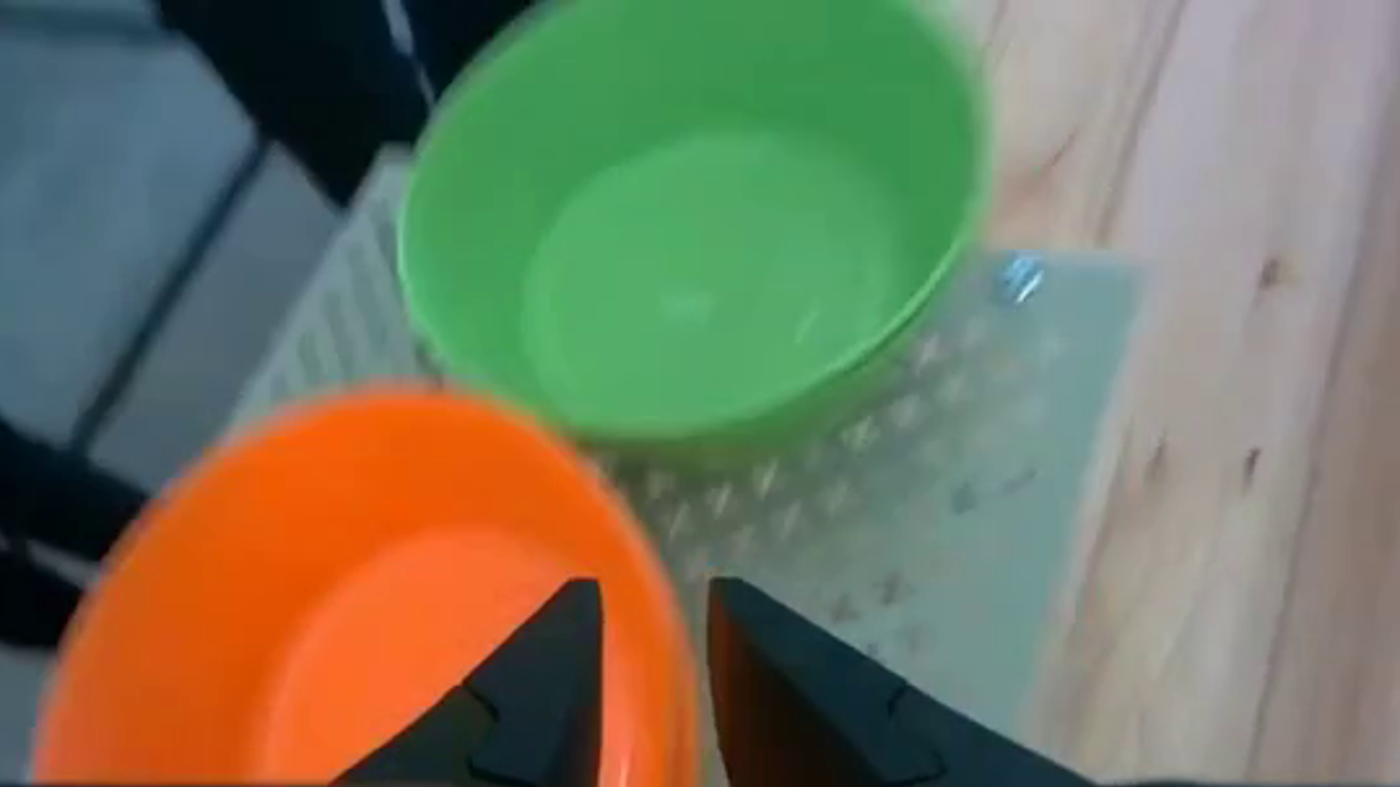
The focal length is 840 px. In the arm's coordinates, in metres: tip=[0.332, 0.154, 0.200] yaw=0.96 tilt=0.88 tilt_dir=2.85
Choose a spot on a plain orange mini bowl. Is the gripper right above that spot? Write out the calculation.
Plain orange mini bowl: pixel (344, 559)
Going straight down, the gripper lands at: (690, 652)
Offset right in the image ~ -0.082 m
Offset up in the image ~ 0.034 m
Image right, in the arm's axes = (cos(yaw), sin(yaw)) = (cos(0.96), sin(0.96)) = (0.574, 0.819)
Image up, in the arm's axes = (-sin(yaw), cos(yaw)) = (-0.819, 0.574)
Move = offset right * image right + offset up * image up = -0.082 * (0.574, 0.819) + 0.034 * (-0.819, 0.574) = (-0.075, -0.048) m
Target = tip + move = (0.332, 0.154) + (-0.075, -0.048) = (0.257, 0.106) m
Distance to move = sqrt((-0.075)**2 + (-0.048)**2) = 0.089 m
Lined up (within 0.02 m)? 0.089 >= 0.02, so no
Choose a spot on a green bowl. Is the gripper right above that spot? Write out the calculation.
Green bowl: pixel (694, 203)
Going straight down, the gripper lands at: (690, 652)
Offset right in the image ~ -0.002 m
Offset up in the image ~ 0.125 m
Image right, in the arm's axes = (cos(yaw), sin(yaw)) = (cos(0.96), sin(0.96)) = (0.574, 0.819)
Image up, in the arm's axes = (-sin(yaw), cos(yaw)) = (-0.819, 0.574)
Move = offset right * image right + offset up * image up = -0.002 * (0.574, 0.819) + 0.125 * (-0.819, 0.574) = (-0.104, 0.070) m
Target = tip + move = (0.332, 0.154) + (-0.104, 0.070) = (0.228, 0.224) m
Distance to move = sqrt((-0.104)**2 + 0.070**2) = 0.125 m
Lined up (within 0.02 m)? 0.125 >= 0.02, so no
